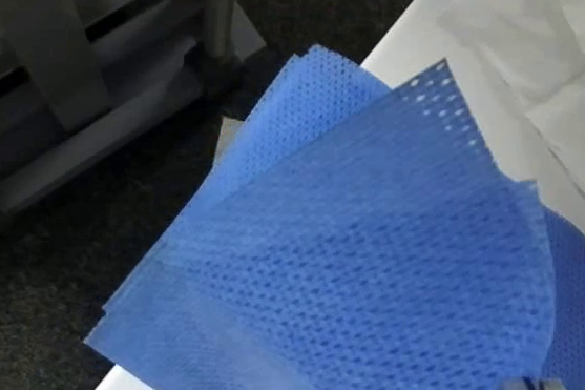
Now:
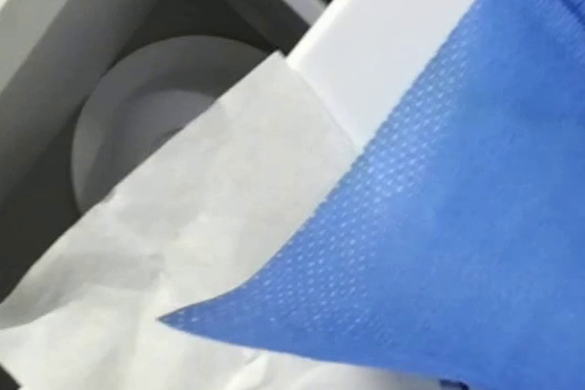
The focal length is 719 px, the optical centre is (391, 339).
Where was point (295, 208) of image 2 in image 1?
out of view
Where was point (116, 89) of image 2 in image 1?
out of view
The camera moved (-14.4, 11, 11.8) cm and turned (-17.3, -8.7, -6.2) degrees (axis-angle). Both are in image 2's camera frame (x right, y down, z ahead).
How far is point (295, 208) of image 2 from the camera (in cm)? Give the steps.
Match in image 1: out of view, so can't triangulate
Depth by eye ≈ 25.7 cm
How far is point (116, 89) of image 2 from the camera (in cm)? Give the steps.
Match in image 1: out of view, so can't triangulate
Depth by eye ≈ 42.0 cm
